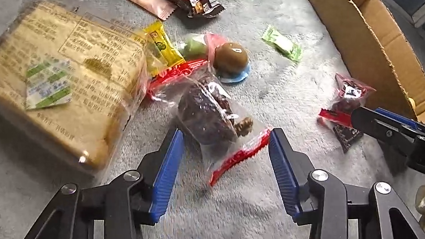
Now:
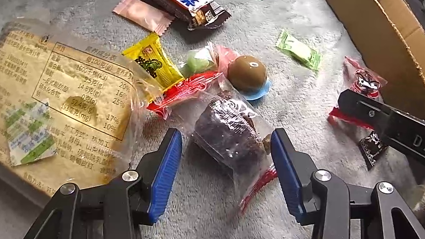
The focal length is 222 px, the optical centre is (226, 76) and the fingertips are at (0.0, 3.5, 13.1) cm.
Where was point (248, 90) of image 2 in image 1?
[231, 72]
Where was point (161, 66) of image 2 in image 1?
[165, 48]
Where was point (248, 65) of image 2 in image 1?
[232, 50]
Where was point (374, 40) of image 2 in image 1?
[353, 42]
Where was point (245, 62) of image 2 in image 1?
[230, 48]
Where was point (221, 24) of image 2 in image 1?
[216, 15]
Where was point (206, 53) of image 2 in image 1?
[201, 37]
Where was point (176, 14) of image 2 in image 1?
[179, 3]
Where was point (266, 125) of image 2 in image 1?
[241, 106]
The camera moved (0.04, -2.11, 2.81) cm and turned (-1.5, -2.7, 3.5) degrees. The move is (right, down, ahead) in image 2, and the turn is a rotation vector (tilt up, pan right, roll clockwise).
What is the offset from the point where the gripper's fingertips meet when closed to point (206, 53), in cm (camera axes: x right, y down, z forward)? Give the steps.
Match in image 1: (201, 37)
Lens distortion: small
With the camera's turn undone = (201, 37) rotated by (1.5, 2.7, -3.5) degrees = (209, 32)
Disparity in y = 32 - 53 = -21 px
Pixels from centre = 32 - 76 = -44 px
Depth = (focal length * move down - pixels from centre * move ahead) / disparity = (222 * (-2.11) - (-44) * 2.81) / (-21) = (-468.42 - (-123.64)) / (-21) = -344.78 / (-21) = 16.4 cm
Right of the camera = (x - centre x) * depth / focal length = (206 - 226) * 16.4 / 222 = -1.5 cm
Down from the camera = (y - centre y) * depth / focal length = (53 - 76) * 16.4 / 222 = -1.7 cm
Offset = (right, down, depth) - fingertips = (-1.5, -1.7, 16.4) - (0.0, 3.5, 13.1) = (-1.5, -5.2, 3.3) cm
Would the fingertips close on that exact spot? no
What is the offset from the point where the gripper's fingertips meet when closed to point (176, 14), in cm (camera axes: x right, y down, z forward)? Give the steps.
Match in image 1: (179, 3)
Lens distortion: too large to triangulate
Depth ≈ 16.6 cm
Right of the camera ≈ -3.9 cm
Down from the camera ≈ -4.9 cm
Offset = (right, down, depth) - fingertips = (-3.9, -4.9, 16.6) - (0.0, 3.5, 13.1) = (-3.9, -8.4, 3.5) cm
Would the fingertips close on that exact spot? no
